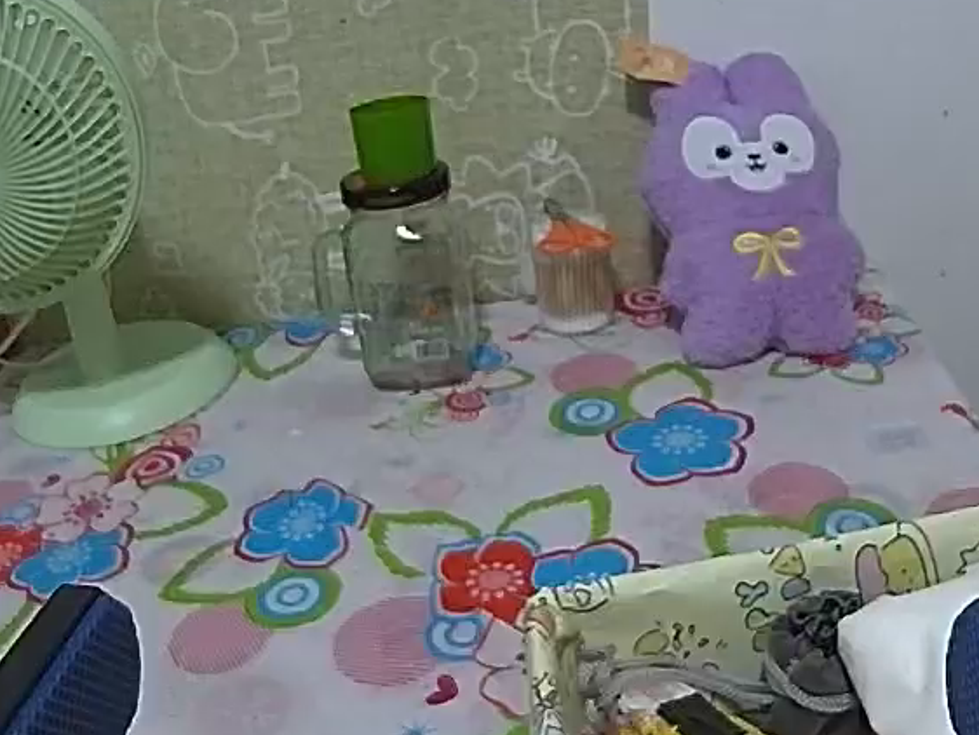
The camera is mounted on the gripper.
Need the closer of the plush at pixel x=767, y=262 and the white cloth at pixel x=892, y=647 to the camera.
Between the plush at pixel x=767, y=262 and the white cloth at pixel x=892, y=647, the lens is nearest to the white cloth.
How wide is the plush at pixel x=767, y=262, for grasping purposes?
In reality, the plush at pixel x=767, y=262 is 4.7 inches wide.
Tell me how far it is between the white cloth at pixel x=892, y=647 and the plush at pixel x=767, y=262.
Straight-line distance, the white cloth at pixel x=892, y=647 to the plush at pixel x=767, y=262: 16.2 inches.
